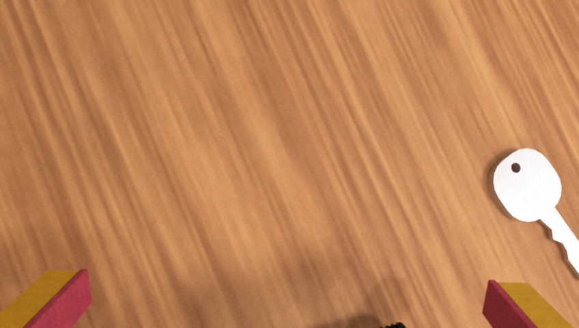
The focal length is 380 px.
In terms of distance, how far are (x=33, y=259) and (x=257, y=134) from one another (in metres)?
0.083

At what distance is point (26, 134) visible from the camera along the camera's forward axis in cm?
12.8

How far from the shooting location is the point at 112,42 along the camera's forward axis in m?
0.134

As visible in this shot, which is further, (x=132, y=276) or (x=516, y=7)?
(x=516, y=7)

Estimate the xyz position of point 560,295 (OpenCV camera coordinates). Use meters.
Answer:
(0.101, 0.049, 0.143)

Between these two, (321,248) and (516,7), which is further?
(516,7)

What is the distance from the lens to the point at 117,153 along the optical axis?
13.0 centimetres

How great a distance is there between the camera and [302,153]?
13.8 cm

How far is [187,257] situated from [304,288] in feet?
0.135

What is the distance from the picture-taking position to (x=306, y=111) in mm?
140

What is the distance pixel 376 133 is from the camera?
14.2 centimetres

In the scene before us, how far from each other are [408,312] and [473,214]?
0.043m

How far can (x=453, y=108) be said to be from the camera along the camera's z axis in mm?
147

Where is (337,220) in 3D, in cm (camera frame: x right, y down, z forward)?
(1.7, 2.0, 13.6)

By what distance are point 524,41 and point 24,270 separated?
20.0 centimetres

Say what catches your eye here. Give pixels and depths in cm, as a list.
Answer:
- key [533,197]: 14.3 cm

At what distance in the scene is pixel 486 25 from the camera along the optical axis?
15.3 centimetres
